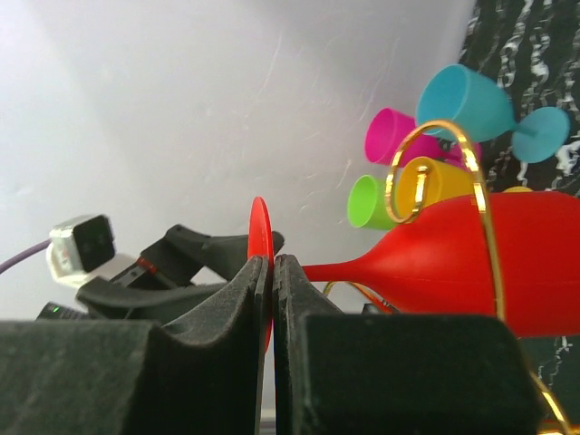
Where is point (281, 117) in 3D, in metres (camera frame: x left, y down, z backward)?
(0.016, -0.180, -0.619)

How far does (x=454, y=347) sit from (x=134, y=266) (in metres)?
0.319

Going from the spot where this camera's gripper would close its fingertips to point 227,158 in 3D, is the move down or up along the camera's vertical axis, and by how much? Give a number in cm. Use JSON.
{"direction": "up", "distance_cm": 12.5}

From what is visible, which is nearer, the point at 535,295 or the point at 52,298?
the point at 535,295

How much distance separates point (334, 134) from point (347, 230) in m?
0.191

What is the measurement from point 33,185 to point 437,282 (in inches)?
24.49

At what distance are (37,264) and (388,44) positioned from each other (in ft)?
2.337

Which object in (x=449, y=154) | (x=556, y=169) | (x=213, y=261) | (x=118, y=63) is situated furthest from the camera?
(x=449, y=154)

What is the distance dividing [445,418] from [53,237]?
1.048 feet

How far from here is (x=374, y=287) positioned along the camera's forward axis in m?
0.176

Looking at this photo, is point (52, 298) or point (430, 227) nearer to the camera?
point (430, 227)

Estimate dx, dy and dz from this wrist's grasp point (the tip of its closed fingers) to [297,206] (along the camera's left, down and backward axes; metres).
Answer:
(-0.021, -0.044, -0.523)

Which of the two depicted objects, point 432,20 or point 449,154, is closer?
point 449,154

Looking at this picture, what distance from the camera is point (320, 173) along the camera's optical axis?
2.183 feet

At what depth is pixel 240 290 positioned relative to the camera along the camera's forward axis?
0.323 feet

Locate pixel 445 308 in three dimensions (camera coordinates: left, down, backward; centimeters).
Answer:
(-7.0, 4.0, -16.0)

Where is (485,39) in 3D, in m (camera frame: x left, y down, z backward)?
(-0.322, -0.300, -0.584)

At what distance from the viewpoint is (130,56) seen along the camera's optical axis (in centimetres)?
53.7

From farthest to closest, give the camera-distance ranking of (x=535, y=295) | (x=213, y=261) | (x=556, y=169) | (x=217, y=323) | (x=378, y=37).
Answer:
(x=378, y=37)
(x=556, y=169)
(x=213, y=261)
(x=535, y=295)
(x=217, y=323)

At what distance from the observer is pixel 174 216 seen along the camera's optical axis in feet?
2.042

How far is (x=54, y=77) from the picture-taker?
522 mm

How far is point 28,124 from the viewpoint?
532 millimetres

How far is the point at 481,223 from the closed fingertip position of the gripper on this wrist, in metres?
0.095

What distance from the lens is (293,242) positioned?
2.273 ft

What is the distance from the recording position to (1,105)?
1.697 feet

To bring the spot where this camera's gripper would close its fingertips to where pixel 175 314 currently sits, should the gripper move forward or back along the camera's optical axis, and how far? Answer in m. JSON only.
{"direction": "forward", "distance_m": 0.092}

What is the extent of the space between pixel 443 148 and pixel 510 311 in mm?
483
